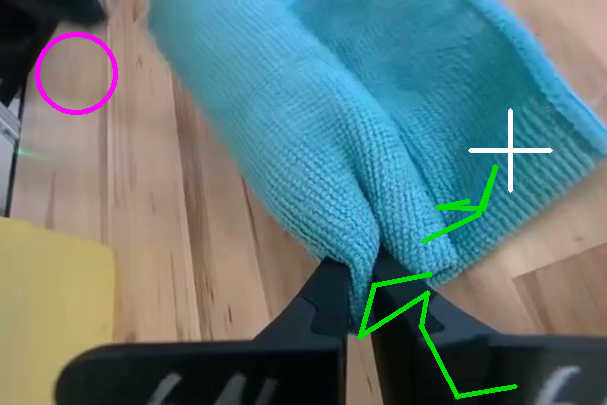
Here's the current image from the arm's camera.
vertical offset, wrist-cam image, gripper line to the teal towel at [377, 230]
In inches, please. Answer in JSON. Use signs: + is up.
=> {"up_in": 0.5}
